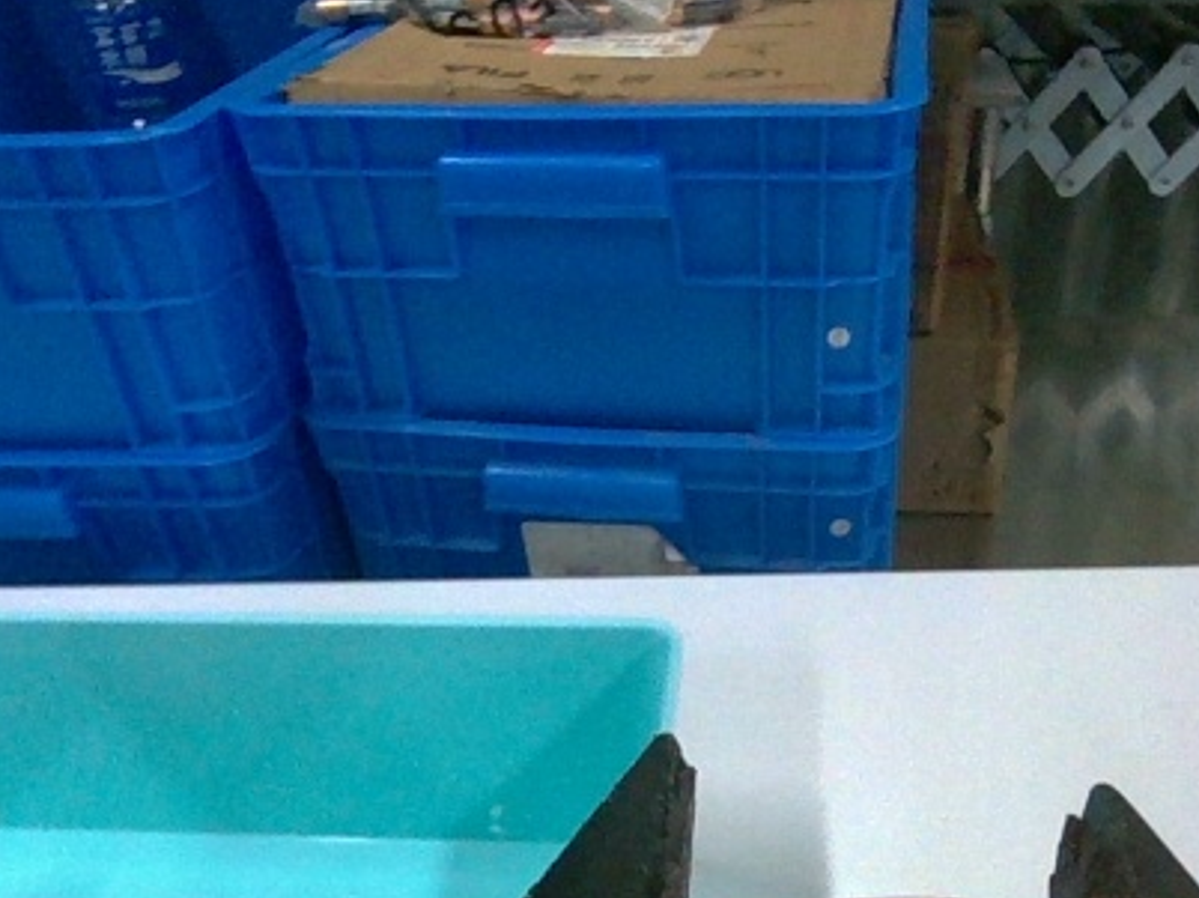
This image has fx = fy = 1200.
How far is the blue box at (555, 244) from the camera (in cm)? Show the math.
True size ≈ 29.9 cm
Endpoints: (295, 280), (910, 196)
Size in the image = sqrt((910 - 295)^2 + (280 - 196)^2) = 621 px
Distance from the camera = focal length * true size / size in the image = 1200 * 29.9 / 621 = 57.8 cm
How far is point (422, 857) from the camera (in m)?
0.424
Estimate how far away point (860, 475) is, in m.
0.639
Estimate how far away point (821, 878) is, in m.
0.447
